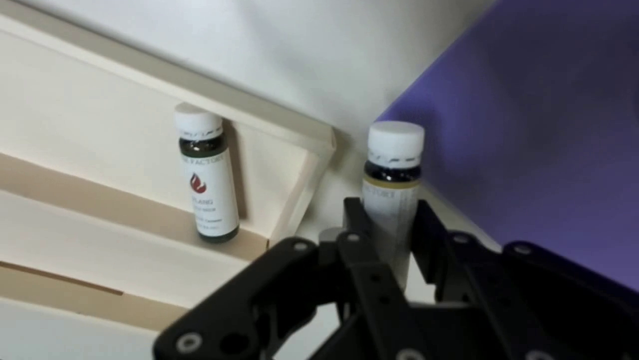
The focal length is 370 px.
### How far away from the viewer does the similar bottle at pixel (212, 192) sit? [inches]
Approximately 7.5 inches

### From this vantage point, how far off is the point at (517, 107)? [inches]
Approximately 7.7 inches

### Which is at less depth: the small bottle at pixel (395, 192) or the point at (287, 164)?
The small bottle at pixel (395, 192)

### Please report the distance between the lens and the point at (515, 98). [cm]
Approximately 19.3 centimetres

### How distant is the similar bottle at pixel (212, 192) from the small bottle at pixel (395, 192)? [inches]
Approximately 3.8 inches

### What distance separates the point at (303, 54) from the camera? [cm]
Approximately 18.0 centimetres

